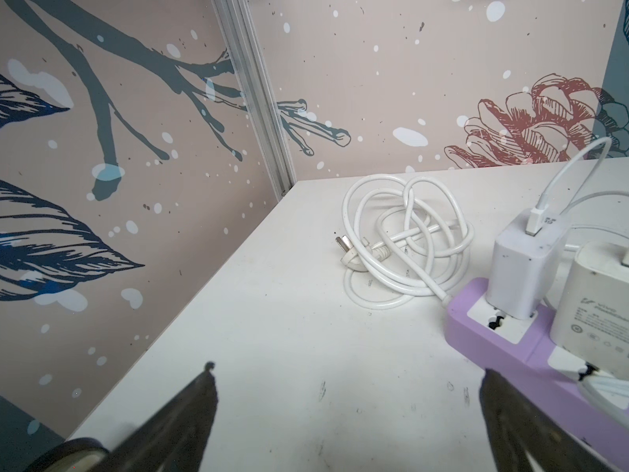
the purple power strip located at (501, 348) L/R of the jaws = right
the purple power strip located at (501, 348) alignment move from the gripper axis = right 97 mm / down 48 mm
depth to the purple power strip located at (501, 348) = 165 mm
